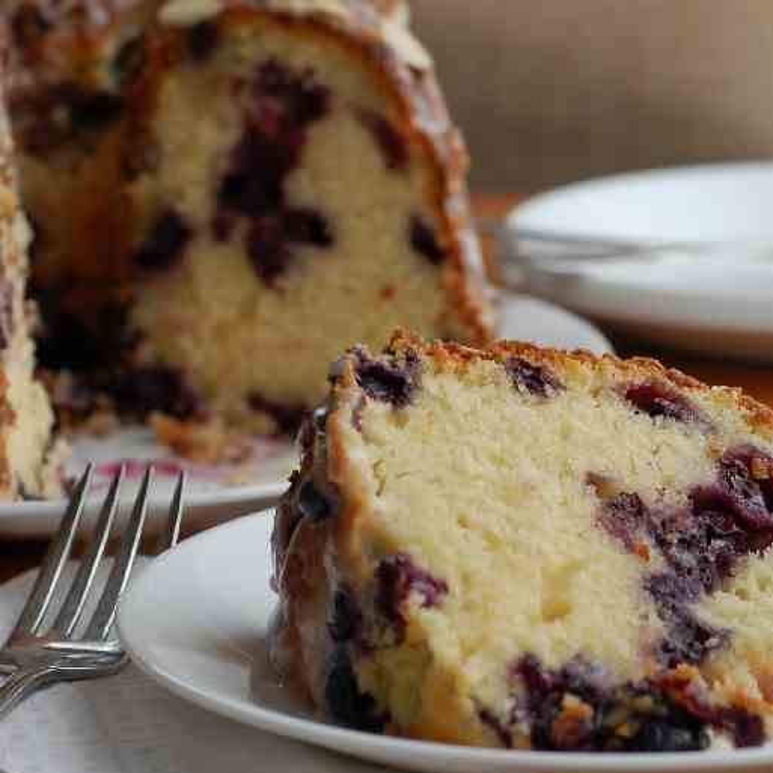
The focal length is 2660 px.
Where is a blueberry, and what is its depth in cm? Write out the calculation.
Pixel: (350, 696)
Edge pixels: (332, 656), (366, 730)
Apparent size = sqrt((366 - 332)^2 + (730 - 656)^2) = 81 px
Real size: about 1.2 cm
Depth = focal length * real size / apparent size = 2660 * 1.2 / 81 = 39.4 cm
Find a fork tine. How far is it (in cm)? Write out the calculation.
Pixel: (53, 562)
Edge pixels: (23, 635), (91, 463)
Apparent size = sqrt((91 - 23)^2 + (635 - 463)^2) = 185 px
Real size: about 3.3 cm
Depth = focal length * real size / apparent size = 2660 * 3.3 / 185 = 47.4 cm
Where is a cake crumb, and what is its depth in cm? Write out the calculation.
Pixel: (201, 439)
Edge pixels: (148, 424), (250, 452)
Apparent size = sqrt((250 - 148)^2 + (452 - 424)^2) = 106 px
Real size: about 2.6 cm
Depth = focal length * real size / apparent size = 2660 * 2.6 / 106 = 65.2 cm
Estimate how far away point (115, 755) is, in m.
0.421
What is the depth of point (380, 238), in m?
0.656
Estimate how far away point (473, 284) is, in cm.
65.0
